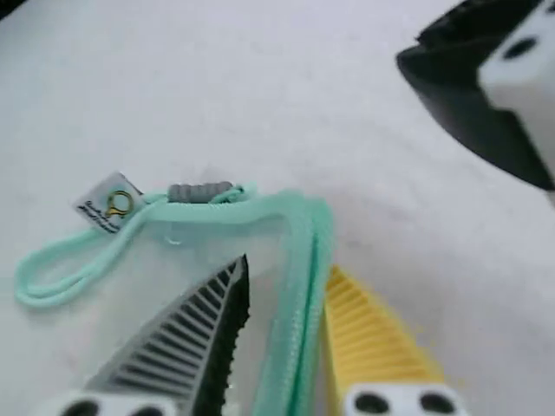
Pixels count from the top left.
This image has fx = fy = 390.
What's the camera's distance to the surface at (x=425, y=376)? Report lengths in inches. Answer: It's 3 inches away.
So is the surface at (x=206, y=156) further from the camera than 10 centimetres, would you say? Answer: yes
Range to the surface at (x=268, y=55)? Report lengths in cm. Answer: Somewhere near 27 centimetres.
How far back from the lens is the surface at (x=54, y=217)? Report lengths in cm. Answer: Looks like 25 centimetres.
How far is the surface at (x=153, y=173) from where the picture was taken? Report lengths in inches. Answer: The depth is 10 inches.
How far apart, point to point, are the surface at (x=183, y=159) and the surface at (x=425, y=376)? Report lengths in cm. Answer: About 19 centimetres.
